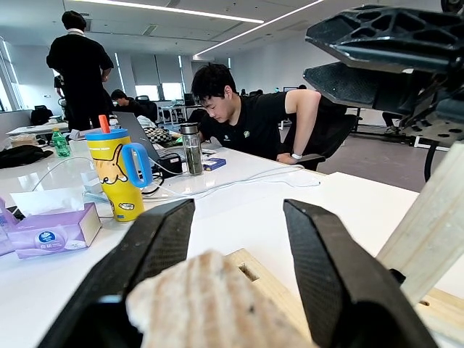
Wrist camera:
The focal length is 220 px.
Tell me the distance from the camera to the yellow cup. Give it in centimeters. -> The depth is 45.1 centimetres.
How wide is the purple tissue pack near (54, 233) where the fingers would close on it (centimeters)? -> Just about 7.3 centimetres.
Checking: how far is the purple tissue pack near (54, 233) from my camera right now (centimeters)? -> It's roughly 40.1 centimetres from the lens.
